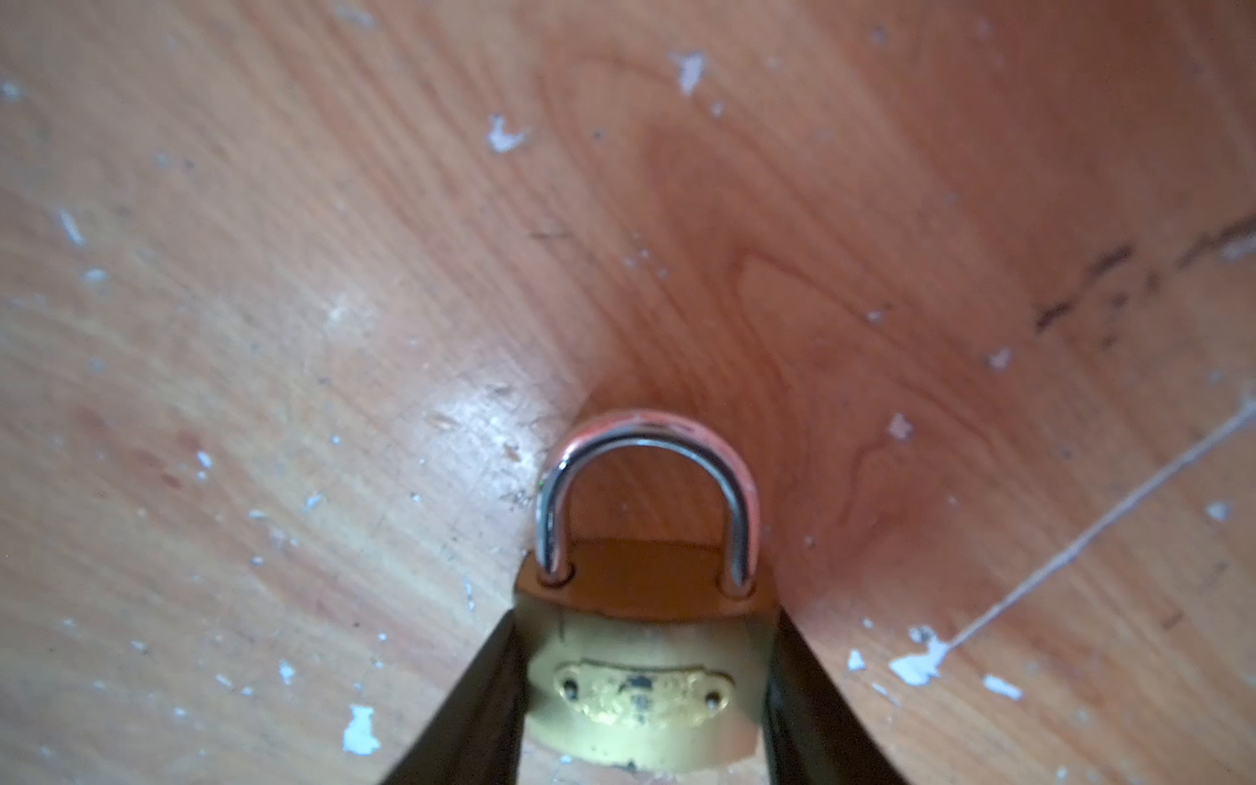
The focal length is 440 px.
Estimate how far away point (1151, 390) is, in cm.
7.4
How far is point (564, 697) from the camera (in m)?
0.078
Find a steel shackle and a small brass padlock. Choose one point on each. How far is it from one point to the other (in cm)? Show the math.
Steel shackle: pixel (634, 426), depth: about 7.1 cm
Small brass padlock: pixel (647, 623), depth: about 7.3 cm
Difference in the image plane: about 3.1 cm
Depth difference = 7.3 - 7.1 = 0.2 cm
Total distance = sqrt(difference in the image plane^2 + depth difference^2) = sqrt(3.1^2 + 0.2^2) = 3.1 cm
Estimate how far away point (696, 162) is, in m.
0.065
